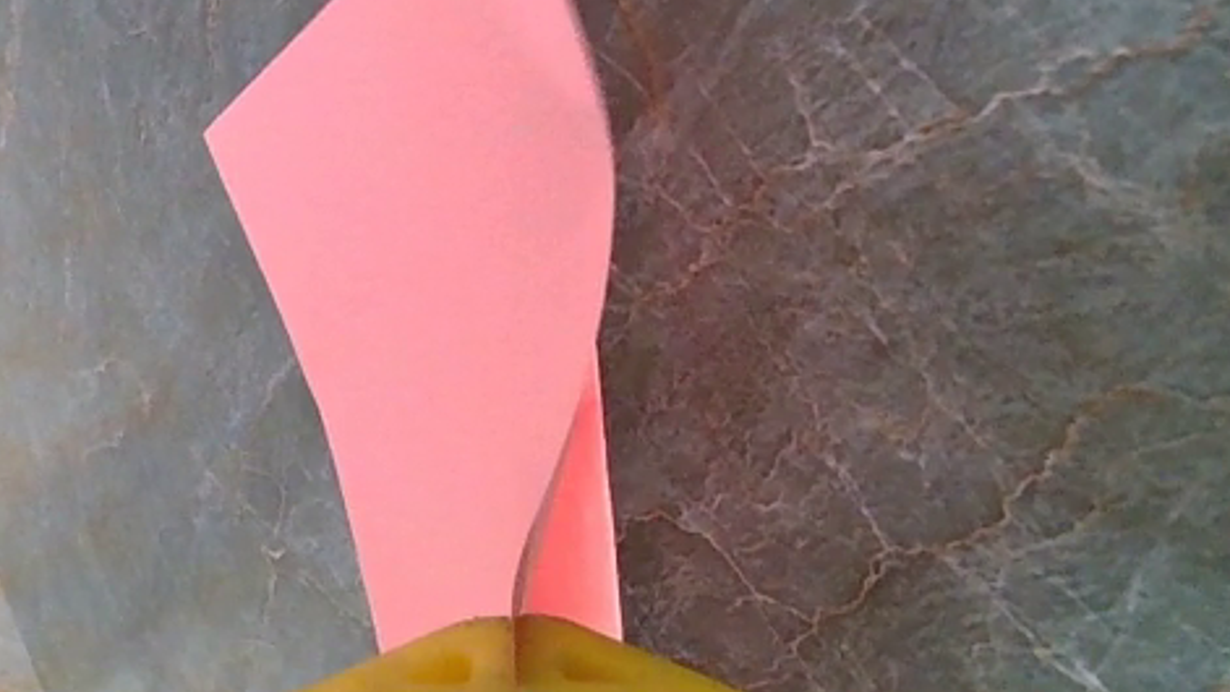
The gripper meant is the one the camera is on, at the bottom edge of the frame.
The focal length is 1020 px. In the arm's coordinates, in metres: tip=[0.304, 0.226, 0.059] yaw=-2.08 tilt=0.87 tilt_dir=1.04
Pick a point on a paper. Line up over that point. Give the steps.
Paper: at (416, 160)
Where the gripper would land: (805, 485)
Gap right in the picture ≈ -0.068 m
Gap up in the picture ≈ 0.024 m
Picture right, in the arm's axes = (cos(yaw), sin(yaw)) = (cos(-2.08), sin(-2.08)) = (-0.487, -0.873)
Picture up, in the arm's axes = (-sin(yaw), cos(yaw)) = (0.873, -0.487)
Move = gap right × picture right + gap up × picture up = -0.068 × (-0.487, -0.873) + 0.024 × (0.873, -0.487) = (0.054, 0.048) m
Target = tip + move = (0.304, 0.226) + (0.054, 0.048) = (0.358, 0.274) m
Length of the move = √(0.054² + 0.048²) = 0.072 m
Lined up already (within 0.02 m)? 0.072 ≥ 0.02, so no
